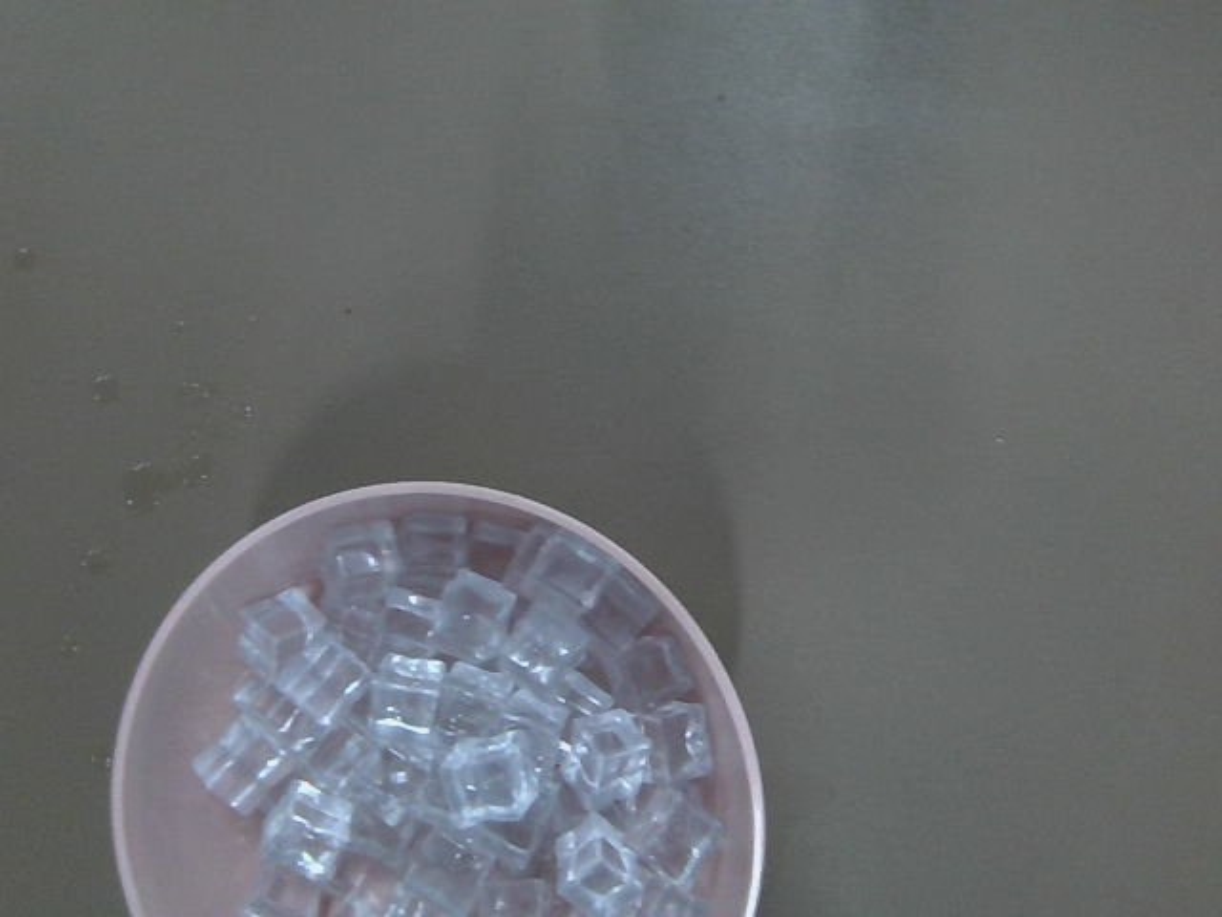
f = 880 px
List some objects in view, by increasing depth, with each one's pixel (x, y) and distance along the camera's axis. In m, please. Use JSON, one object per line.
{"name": "clear plastic ice cube", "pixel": [566, 564], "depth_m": 0.289}
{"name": "pink bowl", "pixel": [180, 853], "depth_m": 0.292}
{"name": "clear plastic ice cube", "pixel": [495, 778], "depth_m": 0.294}
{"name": "clear plastic ice cube", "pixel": [671, 831], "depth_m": 0.295}
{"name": "clear plastic ice cube", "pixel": [598, 872], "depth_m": 0.295}
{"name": "clear plastic ice cube", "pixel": [547, 642], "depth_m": 0.299}
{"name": "clear plastic ice cube", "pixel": [655, 673], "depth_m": 0.299}
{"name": "clear plastic ice cube", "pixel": [676, 732], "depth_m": 0.300}
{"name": "clear plastic ice cube", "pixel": [472, 700], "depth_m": 0.300}
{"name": "clear plastic ice cube", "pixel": [604, 763], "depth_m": 0.301}
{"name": "clear plastic ice cube", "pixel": [476, 610], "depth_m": 0.302}
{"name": "clear plastic ice cube", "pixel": [405, 694], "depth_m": 0.302}
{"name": "clear plastic ice cube", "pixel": [308, 830], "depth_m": 0.304}
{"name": "clear plastic ice cube", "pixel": [243, 768], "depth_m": 0.304}
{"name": "clear plastic ice cube", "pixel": [411, 618], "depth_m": 0.304}
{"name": "clear plastic ice cube", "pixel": [359, 562], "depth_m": 0.305}
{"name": "clear plastic ice cube", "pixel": [327, 677], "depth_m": 0.307}
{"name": "clear plastic ice cube", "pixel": [277, 629], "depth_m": 0.308}

